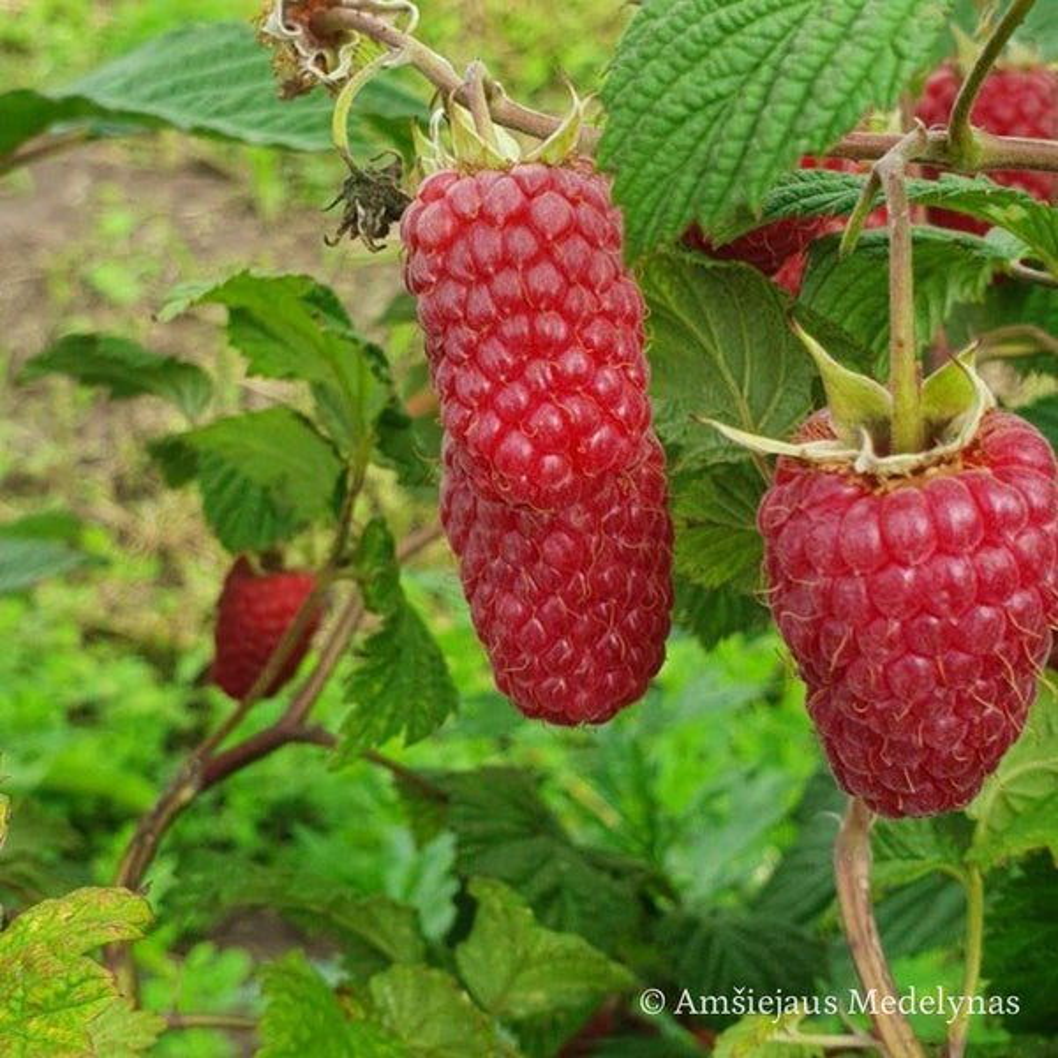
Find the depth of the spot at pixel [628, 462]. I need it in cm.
Somewhere near 26.1cm.
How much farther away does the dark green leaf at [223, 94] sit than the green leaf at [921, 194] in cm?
That's about 13.2cm.
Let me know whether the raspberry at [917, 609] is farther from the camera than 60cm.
No.
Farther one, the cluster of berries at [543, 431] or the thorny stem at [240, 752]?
The more distant is the thorny stem.
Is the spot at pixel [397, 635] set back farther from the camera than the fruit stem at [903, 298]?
Yes.
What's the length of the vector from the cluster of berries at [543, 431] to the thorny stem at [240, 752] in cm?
~12.9cm
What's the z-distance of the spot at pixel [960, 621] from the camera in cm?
Around 24.7cm.
